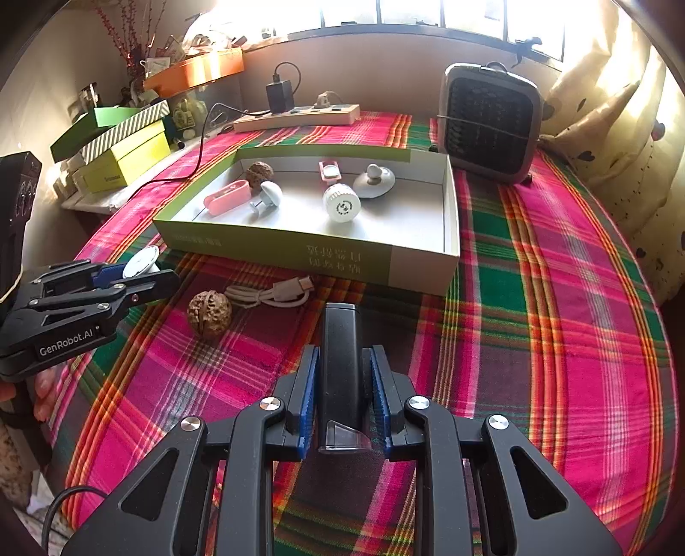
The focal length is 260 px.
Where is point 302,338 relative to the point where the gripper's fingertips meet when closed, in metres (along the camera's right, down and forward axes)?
(-0.023, -0.007, 0.017)

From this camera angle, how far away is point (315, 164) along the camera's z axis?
26.1 centimetres

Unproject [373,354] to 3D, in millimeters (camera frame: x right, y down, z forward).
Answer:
(14, 29, 108)

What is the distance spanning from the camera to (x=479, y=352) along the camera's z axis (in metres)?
0.130

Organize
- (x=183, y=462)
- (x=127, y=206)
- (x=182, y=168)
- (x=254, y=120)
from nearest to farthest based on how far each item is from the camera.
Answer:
1. (x=183, y=462)
2. (x=127, y=206)
3. (x=182, y=168)
4. (x=254, y=120)

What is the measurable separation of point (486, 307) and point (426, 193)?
130 millimetres

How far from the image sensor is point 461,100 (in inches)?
8.05

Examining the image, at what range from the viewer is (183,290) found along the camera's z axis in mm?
177

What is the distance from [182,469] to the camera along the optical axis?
44mm

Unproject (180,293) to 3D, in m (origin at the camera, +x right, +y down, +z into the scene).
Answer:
(-0.122, 0.005, 0.175)

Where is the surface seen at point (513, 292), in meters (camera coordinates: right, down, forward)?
(0.119, 0.004, 0.154)

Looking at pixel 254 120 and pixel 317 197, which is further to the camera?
pixel 254 120

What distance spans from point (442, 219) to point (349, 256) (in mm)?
102

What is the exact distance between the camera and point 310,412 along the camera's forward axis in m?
0.083

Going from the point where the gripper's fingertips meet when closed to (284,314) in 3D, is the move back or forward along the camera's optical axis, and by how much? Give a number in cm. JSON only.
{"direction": "forward", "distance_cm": 2.8}

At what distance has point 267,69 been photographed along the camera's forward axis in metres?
0.487

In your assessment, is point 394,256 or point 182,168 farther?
point 182,168

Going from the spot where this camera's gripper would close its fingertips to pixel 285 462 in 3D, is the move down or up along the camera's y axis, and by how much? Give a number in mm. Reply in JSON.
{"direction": "down", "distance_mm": 46}

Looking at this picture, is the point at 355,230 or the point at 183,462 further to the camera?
the point at 355,230

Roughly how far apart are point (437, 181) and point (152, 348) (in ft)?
0.938

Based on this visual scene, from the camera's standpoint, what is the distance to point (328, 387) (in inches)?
3.74

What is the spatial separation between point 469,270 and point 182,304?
8.16 inches

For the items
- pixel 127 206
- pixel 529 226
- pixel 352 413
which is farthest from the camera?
pixel 127 206

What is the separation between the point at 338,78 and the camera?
0.475 metres

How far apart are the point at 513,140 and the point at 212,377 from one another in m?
0.332

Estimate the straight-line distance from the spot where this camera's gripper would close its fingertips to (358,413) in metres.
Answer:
0.040

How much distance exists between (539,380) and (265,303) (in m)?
0.175
